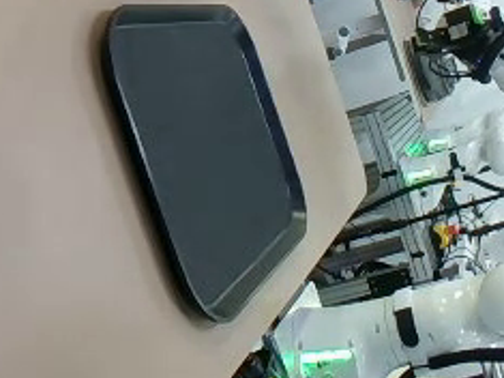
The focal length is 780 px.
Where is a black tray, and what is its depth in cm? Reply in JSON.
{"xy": [183, 74], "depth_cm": 73.8}
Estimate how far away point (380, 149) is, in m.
2.446
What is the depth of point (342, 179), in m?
1.185
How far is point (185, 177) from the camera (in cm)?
66.7
